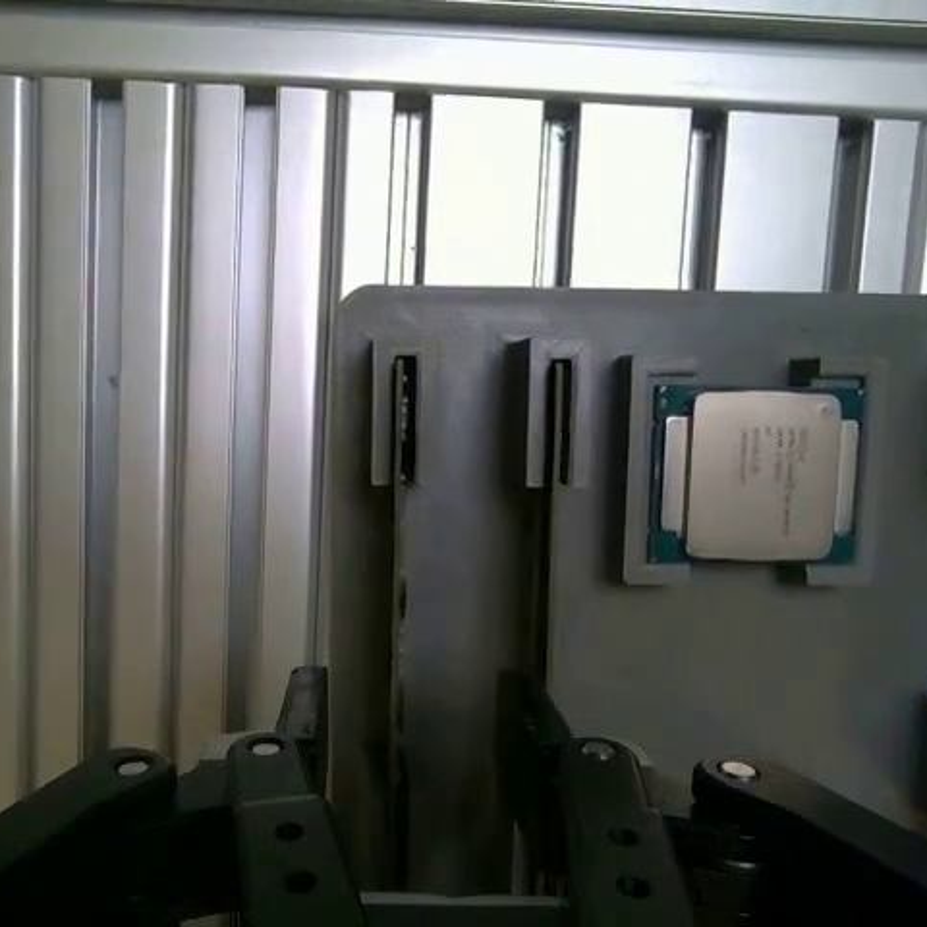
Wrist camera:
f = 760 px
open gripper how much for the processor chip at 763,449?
roughly 4 cm
